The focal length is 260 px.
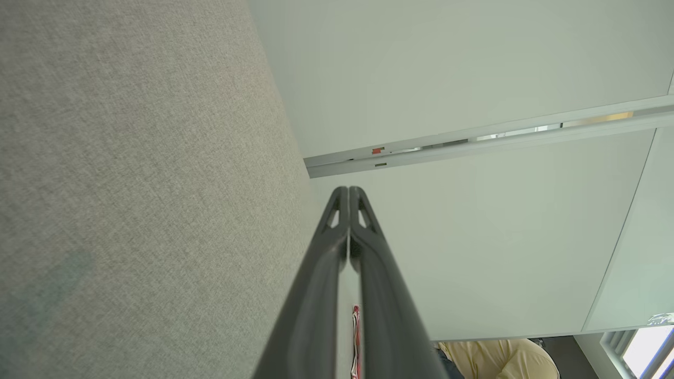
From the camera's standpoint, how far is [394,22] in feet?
1.944

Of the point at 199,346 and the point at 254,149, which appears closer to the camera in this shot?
the point at 199,346

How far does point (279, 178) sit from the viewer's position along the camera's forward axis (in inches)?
13.04

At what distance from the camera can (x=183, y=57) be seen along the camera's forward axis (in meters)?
0.203

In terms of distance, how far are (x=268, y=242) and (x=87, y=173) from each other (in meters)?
0.174

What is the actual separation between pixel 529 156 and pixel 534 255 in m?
0.398

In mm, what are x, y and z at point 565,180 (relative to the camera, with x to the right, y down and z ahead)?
(656, 1, 722)

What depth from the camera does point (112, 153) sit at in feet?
0.464

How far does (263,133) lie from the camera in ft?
1.013

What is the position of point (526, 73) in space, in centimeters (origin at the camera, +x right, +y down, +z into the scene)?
(45.5, -25.4, 60.7)

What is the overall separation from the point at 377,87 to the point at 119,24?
1.918ft

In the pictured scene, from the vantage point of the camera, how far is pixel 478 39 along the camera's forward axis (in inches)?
23.09

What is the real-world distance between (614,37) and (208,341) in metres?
0.915

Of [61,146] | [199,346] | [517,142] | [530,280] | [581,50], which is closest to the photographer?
[61,146]

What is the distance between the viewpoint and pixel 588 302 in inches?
38.44

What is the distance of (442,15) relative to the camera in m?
0.573

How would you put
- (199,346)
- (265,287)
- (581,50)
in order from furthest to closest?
(581,50)
(265,287)
(199,346)

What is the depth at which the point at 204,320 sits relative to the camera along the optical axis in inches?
7.30

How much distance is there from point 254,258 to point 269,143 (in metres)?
0.140

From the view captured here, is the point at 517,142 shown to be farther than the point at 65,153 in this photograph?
Yes

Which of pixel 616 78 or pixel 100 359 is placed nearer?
pixel 100 359

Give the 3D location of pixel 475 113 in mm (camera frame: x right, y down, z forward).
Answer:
(360, -173, 667)

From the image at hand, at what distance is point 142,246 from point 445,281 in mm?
1056
